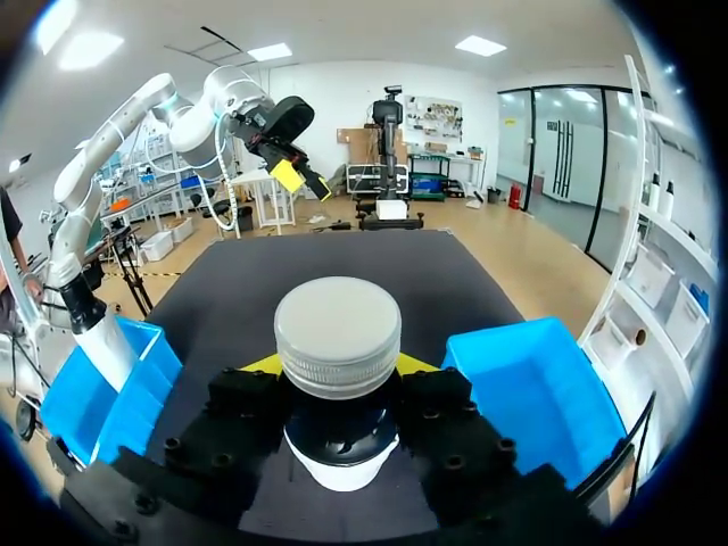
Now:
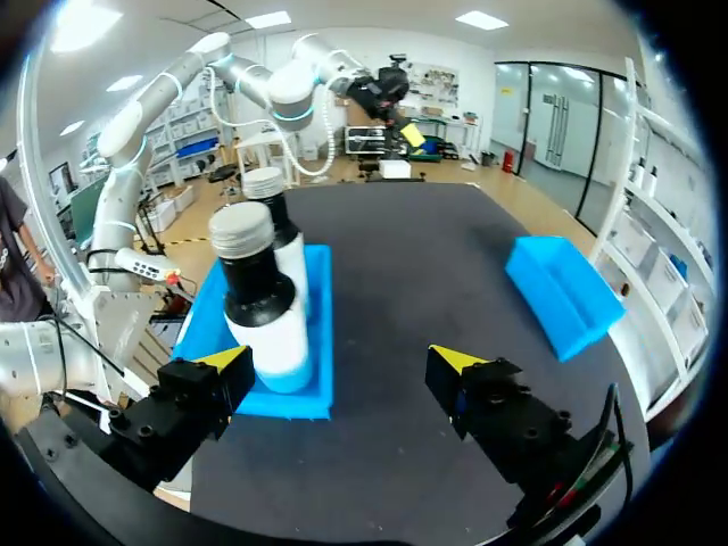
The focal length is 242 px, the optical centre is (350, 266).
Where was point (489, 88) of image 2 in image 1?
[493, 119]
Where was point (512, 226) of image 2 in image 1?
[481, 289]
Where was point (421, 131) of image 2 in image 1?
[424, 168]
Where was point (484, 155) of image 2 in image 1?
[489, 191]
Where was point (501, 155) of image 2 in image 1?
[507, 190]
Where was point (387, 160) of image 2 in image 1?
[383, 200]
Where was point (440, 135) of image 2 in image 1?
[444, 172]
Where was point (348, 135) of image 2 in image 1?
[349, 174]
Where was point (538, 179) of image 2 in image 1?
[547, 213]
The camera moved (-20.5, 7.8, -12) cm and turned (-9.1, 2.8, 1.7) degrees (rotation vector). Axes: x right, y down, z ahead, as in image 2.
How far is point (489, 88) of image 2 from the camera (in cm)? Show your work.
In image 1: (493, 119)
Lens distortion: too large to triangulate
Depth by eye: about 327.2 cm
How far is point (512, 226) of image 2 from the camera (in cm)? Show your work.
In image 1: (481, 289)
Lens distortion: too large to triangulate
Depth by eye: about 52.5 cm
